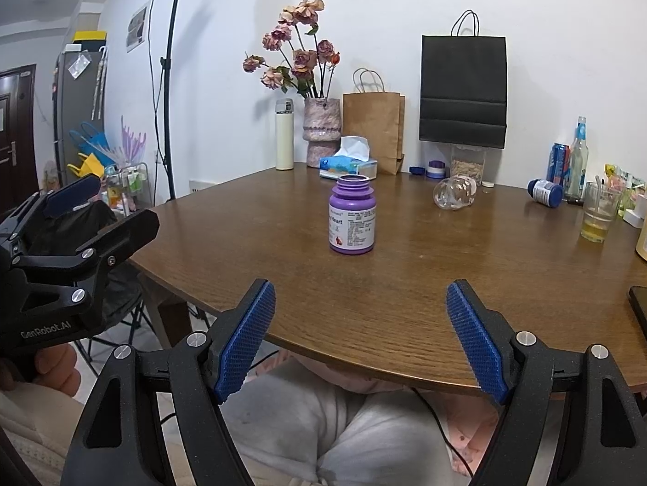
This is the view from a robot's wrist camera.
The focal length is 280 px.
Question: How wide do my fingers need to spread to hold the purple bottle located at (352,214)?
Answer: 6.2 cm

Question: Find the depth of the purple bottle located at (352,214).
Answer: 35.5 cm

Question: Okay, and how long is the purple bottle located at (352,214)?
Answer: 10.6 cm

